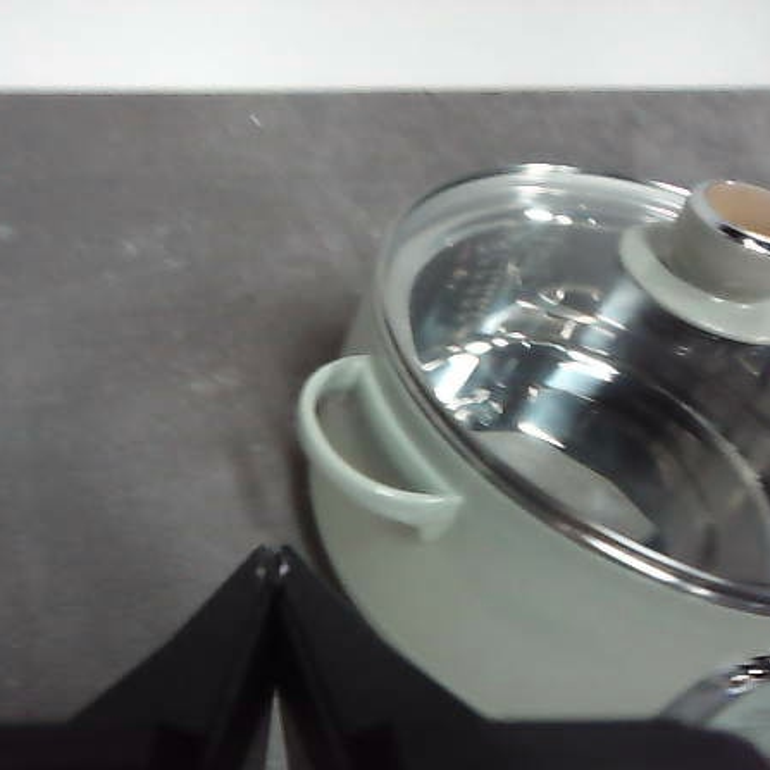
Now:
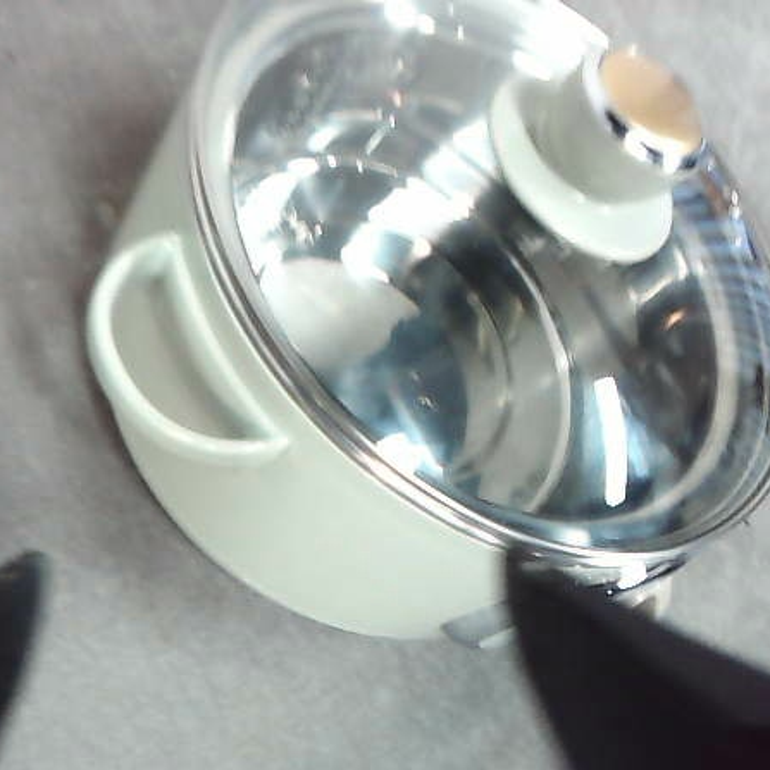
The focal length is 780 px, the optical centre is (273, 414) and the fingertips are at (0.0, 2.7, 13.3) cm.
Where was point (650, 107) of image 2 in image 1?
[758, 217]
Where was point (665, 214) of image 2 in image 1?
out of view
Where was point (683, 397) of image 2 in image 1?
out of view
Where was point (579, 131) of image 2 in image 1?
[702, 246]
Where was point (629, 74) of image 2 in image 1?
[732, 198]
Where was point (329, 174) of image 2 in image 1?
[501, 353]
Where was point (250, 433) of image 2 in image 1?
[427, 491]
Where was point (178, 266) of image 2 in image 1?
[367, 376]
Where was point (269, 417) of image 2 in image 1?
[444, 479]
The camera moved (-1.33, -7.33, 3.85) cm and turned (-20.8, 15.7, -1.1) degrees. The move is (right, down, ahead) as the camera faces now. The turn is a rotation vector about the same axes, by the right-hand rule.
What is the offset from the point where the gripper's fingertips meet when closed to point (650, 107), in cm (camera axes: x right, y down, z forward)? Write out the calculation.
Same point in image 1: (758, 217)
Lens distortion: small
Corrected for the turn = (758, 217) rotated by (20.8, -15.7, 1.1) degrees = (556, -72)
Parallax in y = -72 - 107 = -179 px
Pixels from centre = -72 - 414 = -486 px
Depth = (focal length × move down - pixels from centre × move ahead) / parallax = (780 × (-7.33) - (-486) × 3.85) / (-179) = (-5717.4 - (-1871.1)) / (-179) = -3846.3 / (-179) = 21.5 cm
Right of the camera = (x - centre x) × depth / focal length = (650 - 273) × 21.5 / 780 = 10.4 cm
Down from the camera = (y - centre y) × depth / focal length = (107 - 414) × 21.5 / 780 = -8.5 cm
From the fingertips = (right, down, depth) - fingertips = (10.4, -8.5, 21.5) - (0.0, 2.7, 13.3) = (10.4, -11.2, 8.2) cm
Between the fingers? no
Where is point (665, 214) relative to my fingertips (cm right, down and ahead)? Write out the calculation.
Same point in image 1: out of view, so can't triangulate
Depth by eye ≈ 23.4 cm
Right of the camera = (x - centre x) × depth / focal length = (665 - 273) × 23.4 / 780 = 11.8 cm
Down from the camera = (y - centre y) × depth / focal length = (214 - 414) × 23.4 / 780 = -6.0 cm
From the fingertips = (right, down, depth) - fingertips = (11.8, -6.0, 23.4) - (0.0, 2.7, 13.3) = (11.8, -8.7, 10.1) cm
Between the fingers? no
